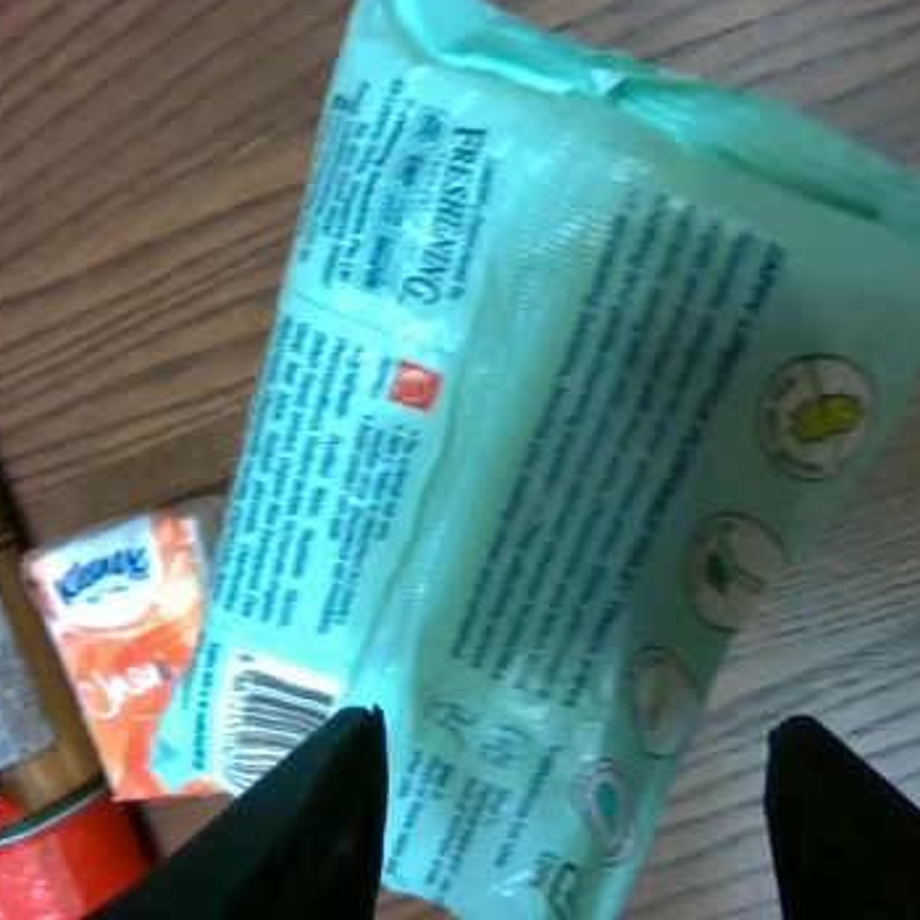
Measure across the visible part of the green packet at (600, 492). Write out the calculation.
Physical size ≈ 6.8 cm
Opposite edges: (261, 371), (791, 561)
Apparent size = √((791 - 261)² + (561 - 371)²) = 563 px
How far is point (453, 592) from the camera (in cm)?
10.3
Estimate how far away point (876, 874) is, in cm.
6.2
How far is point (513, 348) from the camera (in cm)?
9.4
